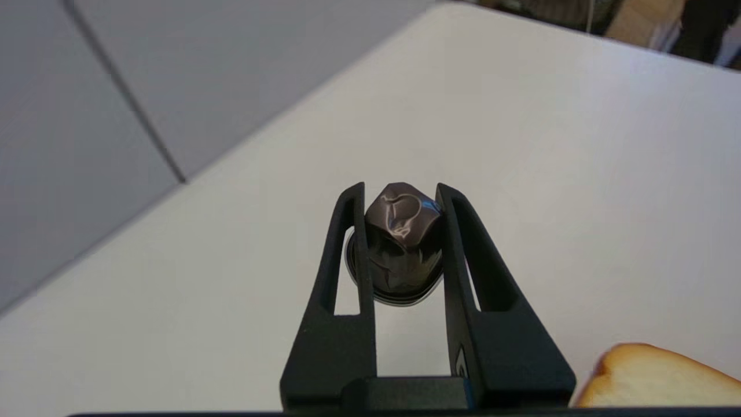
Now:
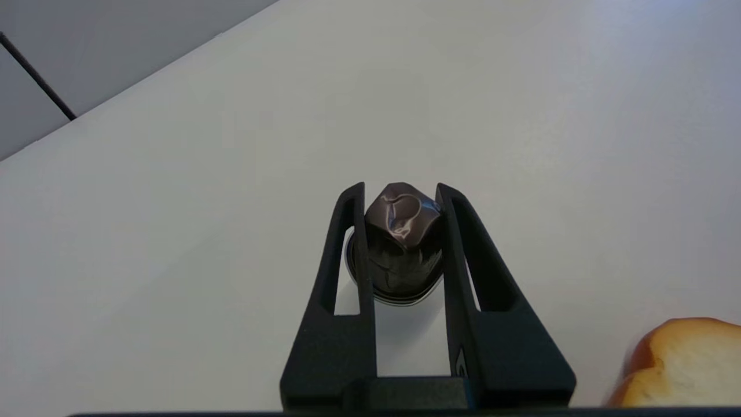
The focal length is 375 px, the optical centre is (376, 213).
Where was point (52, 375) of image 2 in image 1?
[210, 373]
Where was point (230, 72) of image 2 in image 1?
[304, 143]
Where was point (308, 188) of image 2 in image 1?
hidden
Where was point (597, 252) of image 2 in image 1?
[585, 297]
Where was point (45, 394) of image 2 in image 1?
[208, 385]
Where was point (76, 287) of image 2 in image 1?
[214, 312]
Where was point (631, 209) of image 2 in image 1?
[612, 265]
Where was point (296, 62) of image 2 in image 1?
[355, 136]
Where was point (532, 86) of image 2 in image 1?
[540, 161]
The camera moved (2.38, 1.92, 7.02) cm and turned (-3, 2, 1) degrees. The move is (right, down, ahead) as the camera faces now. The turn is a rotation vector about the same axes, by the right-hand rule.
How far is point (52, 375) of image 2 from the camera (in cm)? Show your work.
In image 1: (210, 373)
Lens distortion: small
With the camera's turn undone = (210, 373) rotated by (3, -2, -1) degrees = (200, 356)
Disparity in x = 200 - 52 = 148 px
Pixels from centre = 200 - 376 = -176 px
Depth = (focal length * move right - pixels from centre * move ahead) / disparity = (375 * 2.38 - (-176) * 7.02) / 148 = (892.5 - (-1235.52)) / 148 = 2128.02 / 148 = 14.4 cm
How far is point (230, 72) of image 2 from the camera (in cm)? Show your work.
In image 1: (304, 143)
Lens distortion: small
With the camera's turn undone = (304, 143) rotated by (3, -2, -1) degrees = (288, 123)
Disparity in x = 288 - 230 = 58 px
Pixels from centre = 288 - 376 = -88 px
Depth = (focal length * move right - pixels from centre * move ahead) / disparity = (375 * 2.38 - (-88) * 7.02) / 58 = (892.5 - (-617.76)) / 58 = 1510.26 / 58 = 26.0 cm
